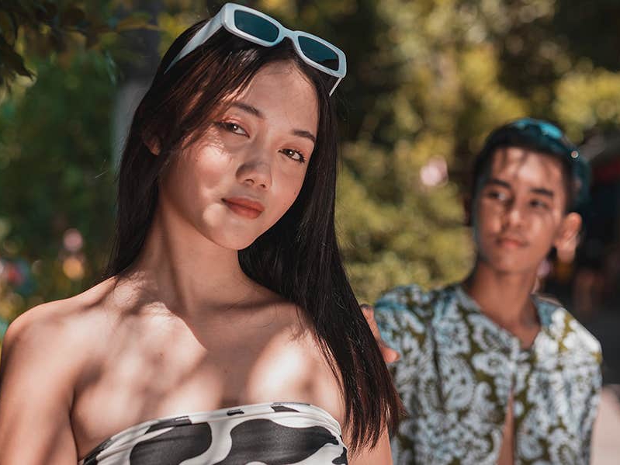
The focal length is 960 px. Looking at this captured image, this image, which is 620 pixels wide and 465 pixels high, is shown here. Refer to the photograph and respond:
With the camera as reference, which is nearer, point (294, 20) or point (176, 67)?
point (176, 67)

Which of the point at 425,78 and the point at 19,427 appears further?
the point at 425,78

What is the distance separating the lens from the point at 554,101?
54.1 ft

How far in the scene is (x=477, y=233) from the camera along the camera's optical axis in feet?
8.26

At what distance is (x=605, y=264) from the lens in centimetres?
2117

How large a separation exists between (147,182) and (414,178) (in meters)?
7.19

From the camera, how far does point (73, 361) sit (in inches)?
54.4

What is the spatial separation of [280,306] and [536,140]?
1080mm

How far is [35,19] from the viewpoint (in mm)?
2109

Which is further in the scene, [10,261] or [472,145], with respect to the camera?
[472,145]

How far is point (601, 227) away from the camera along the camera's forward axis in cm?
2595

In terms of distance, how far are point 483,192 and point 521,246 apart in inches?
6.7

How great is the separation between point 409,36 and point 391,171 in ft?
12.9

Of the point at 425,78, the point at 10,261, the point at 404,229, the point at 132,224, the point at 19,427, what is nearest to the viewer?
the point at 19,427

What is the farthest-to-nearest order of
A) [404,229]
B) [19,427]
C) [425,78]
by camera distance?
1. [425,78]
2. [404,229]
3. [19,427]

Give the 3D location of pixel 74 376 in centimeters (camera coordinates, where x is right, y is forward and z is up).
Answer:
(-34, 138, -21)

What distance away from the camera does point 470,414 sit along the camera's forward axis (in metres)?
2.36

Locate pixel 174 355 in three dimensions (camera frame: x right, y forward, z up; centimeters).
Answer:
(-21, 148, -19)

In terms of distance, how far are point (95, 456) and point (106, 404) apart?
8cm

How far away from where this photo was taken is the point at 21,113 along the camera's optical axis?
27.9ft

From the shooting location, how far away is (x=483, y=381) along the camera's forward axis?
240 cm

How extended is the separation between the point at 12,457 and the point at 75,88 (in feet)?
24.1

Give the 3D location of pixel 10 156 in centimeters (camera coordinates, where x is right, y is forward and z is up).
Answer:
(-281, 891, 71)
